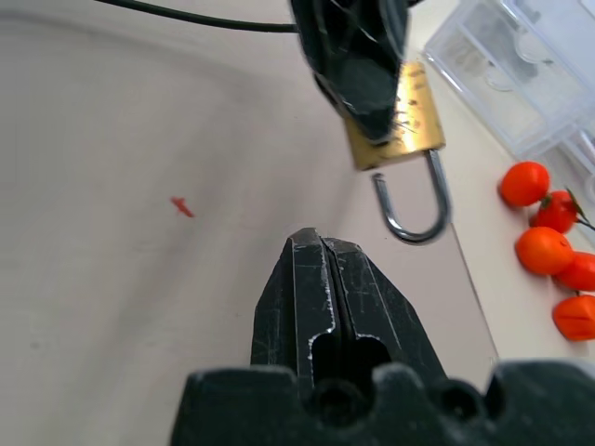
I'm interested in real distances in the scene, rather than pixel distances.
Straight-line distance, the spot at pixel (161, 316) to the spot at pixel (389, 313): 13.6cm.
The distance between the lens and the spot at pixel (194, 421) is 4.6cm.
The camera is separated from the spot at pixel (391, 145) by 9.4cm.
